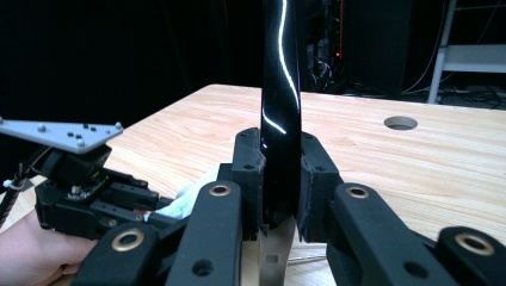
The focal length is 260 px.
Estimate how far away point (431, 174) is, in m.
0.322
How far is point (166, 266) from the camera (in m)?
0.059
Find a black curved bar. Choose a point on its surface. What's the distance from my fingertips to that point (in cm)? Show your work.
Where the fingertips would meet: pixel (273, 157), depth ≈ 11.2 cm
Black curved bar: pixel (279, 128), depth ≈ 8.8 cm
Ahead = object depth - fingertip depth = 8.8 - 11.2 = -2.4 cm
Right of the fingertips ≈ 0.0 cm
Down from the fingertips ≈ -1.2 cm
Straight-line distance = √(ahead² + right² + down²) = √((-2.4)² + 0.0² + (-1.2)²) = 2.7 cm
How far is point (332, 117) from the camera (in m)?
0.488
